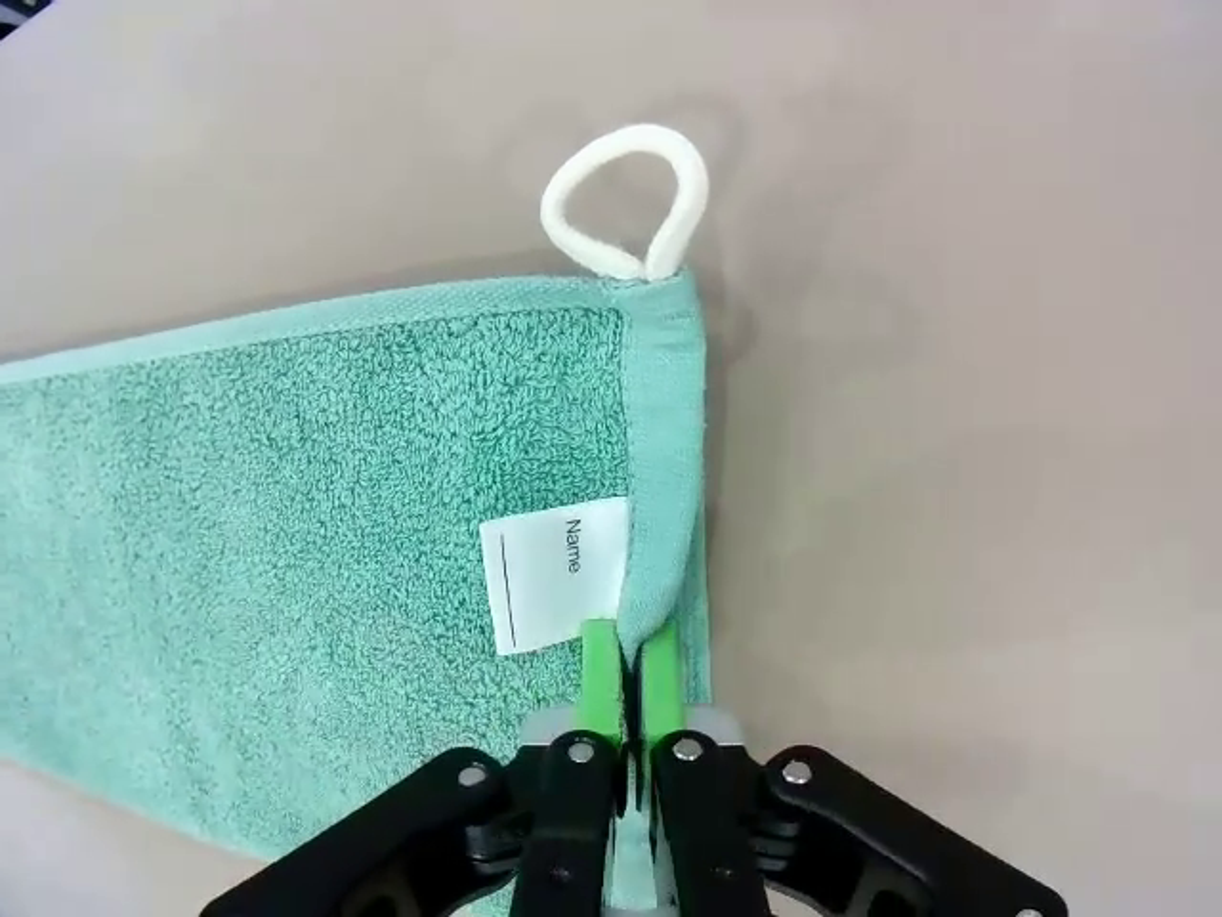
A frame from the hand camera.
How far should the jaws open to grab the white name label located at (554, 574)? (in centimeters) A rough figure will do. 3cm.
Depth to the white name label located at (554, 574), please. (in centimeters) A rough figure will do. 14cm.
